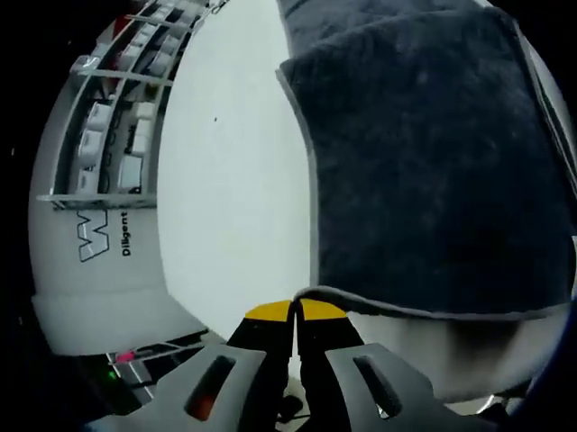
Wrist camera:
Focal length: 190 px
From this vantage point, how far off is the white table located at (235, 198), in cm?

29.4 cm.

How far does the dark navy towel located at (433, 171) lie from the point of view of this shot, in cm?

11.4 cm.

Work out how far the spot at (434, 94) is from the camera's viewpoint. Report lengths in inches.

4.0 in.

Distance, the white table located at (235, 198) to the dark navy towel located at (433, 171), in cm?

26.7 cm.

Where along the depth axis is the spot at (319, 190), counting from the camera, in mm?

183 mm.

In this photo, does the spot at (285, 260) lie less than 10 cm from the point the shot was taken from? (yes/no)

No.

